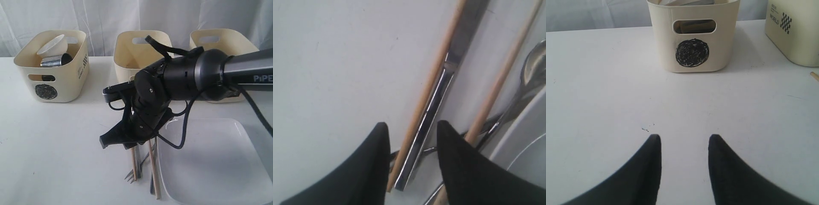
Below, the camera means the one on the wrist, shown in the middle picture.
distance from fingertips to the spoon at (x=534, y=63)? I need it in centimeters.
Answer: 12.6 cm.
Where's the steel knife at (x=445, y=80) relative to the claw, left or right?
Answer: Right.
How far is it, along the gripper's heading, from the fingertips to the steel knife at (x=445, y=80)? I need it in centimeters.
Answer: 6.6 cm.
